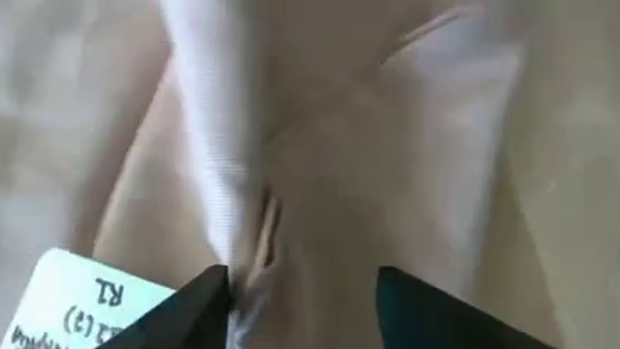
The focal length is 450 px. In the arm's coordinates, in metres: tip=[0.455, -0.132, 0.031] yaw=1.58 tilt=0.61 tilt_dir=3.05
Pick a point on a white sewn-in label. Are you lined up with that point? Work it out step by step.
White sewn-in label: pixel (79, 321)
Where the gripper would land, going straight down: (295, 291)
Offset right in the image ≈ -0.057 m
Offset up in the image ≈ -0.007 m
Image right, in the arm's axes = (cos(yaw), sin(yaw)) = (cos(1.58), sin(1.58)) = (-0.009, 1.000)
Image up, in the arm's axes = (-sin(yaw), cos(yaw)) = (-1.000, -0.009)
Move = offset right × image right + offset up × image up = -0.057 × (-0.009, 1.000) + (-0.007) × (-1.000, -0.009) = (0.008, -0.057) m
Target = tip + move = (0.455, -0.132) + (0.008, -0.057) = (0.463, -0.189) m
Length of the move = √(0.008² + (-0.057)²) = 0.058 m
Lined up (within 0.02 m)? 0.058 ≥ 0.02, so no
